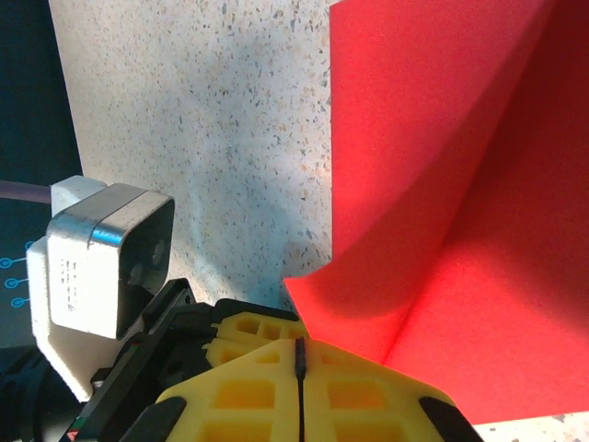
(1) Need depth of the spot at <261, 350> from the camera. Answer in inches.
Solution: 3.2 in
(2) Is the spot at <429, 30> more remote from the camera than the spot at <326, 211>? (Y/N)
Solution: N
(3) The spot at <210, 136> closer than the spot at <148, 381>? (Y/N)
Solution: N
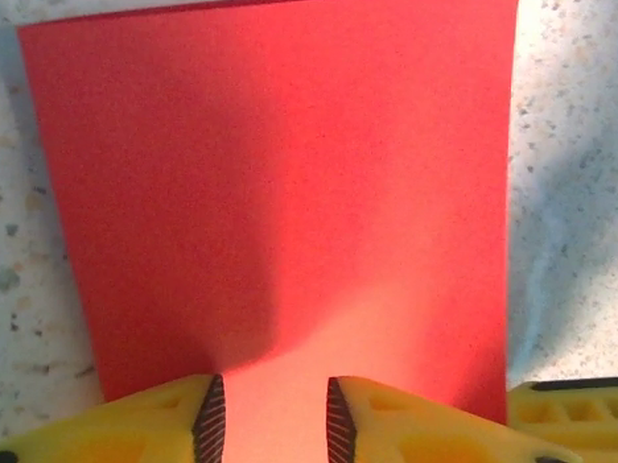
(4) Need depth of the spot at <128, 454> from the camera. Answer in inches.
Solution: 2.8 in
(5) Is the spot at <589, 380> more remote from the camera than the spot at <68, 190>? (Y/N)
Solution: Y
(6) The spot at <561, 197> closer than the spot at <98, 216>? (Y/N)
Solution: N
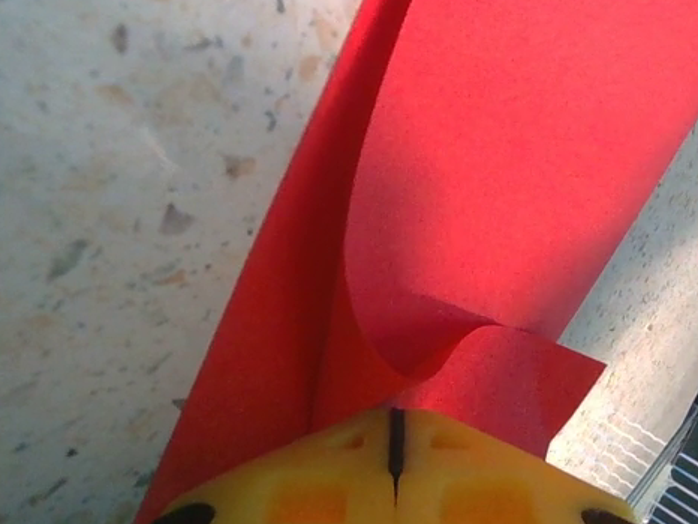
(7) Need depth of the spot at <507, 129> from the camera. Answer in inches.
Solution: 3.2 in
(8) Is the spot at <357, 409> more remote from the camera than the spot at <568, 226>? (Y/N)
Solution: N
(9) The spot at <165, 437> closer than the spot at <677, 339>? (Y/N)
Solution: Y
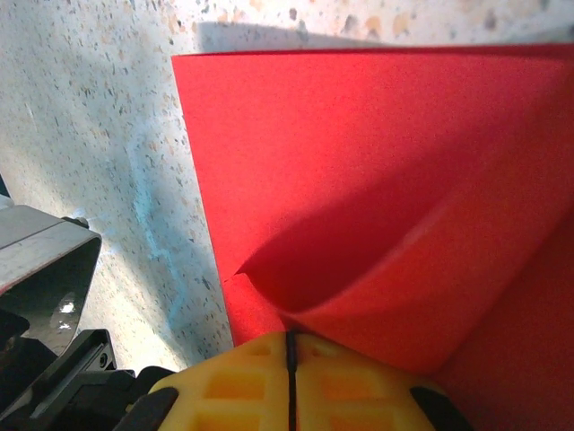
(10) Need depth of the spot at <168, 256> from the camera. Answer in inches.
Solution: 5.4 in
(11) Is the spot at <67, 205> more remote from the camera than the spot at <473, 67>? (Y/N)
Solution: Y
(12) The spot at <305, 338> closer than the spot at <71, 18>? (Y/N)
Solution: Y
